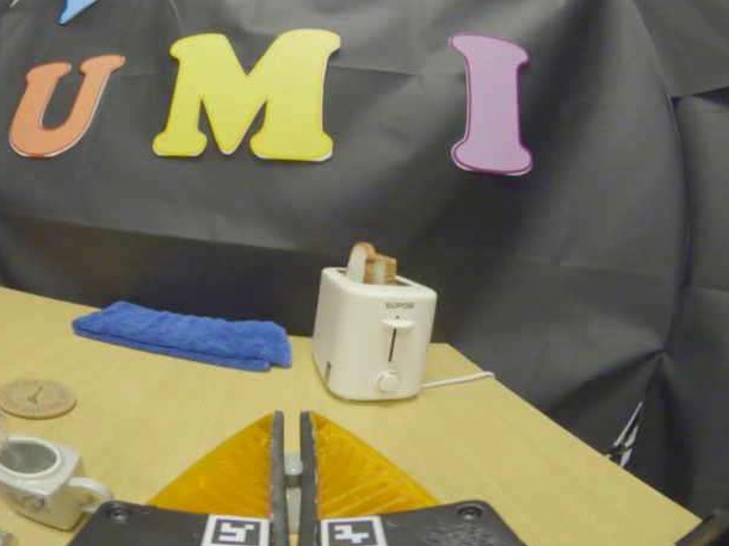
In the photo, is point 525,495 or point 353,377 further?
point 353,377

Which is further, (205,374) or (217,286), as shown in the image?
(217,286)

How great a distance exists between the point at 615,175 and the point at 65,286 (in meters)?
1.177

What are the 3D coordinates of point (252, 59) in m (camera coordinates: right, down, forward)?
(-0.197, -0.481, 0.646)

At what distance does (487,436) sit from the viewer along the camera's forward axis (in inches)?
16.04

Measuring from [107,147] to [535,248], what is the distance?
2.870ft

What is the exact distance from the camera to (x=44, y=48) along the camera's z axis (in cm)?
57.7

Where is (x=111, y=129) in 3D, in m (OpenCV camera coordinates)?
(-0.513, -0.352, 0.650)

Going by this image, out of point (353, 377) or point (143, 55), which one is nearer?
point (353, 377)

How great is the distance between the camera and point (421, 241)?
696 mm

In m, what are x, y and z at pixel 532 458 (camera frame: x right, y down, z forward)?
(0.194, 0.222, 0.354)

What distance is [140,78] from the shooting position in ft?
2.125

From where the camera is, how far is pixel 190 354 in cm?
53.8

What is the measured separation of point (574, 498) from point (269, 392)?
394 millimetres

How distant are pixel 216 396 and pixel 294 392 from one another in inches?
4.04

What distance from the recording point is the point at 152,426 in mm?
328

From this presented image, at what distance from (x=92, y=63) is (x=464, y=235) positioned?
2.997ft

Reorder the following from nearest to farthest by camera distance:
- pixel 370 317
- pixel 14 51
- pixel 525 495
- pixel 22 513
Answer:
pixel 22 513
pixel 525 495
pixel 370 317
pixel 14 51

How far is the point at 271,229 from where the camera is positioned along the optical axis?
2.257ft

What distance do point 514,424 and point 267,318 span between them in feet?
1.621

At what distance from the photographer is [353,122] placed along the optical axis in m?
0.661

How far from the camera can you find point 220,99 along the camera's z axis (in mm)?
654

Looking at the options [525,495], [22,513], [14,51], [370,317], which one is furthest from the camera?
[14,51]
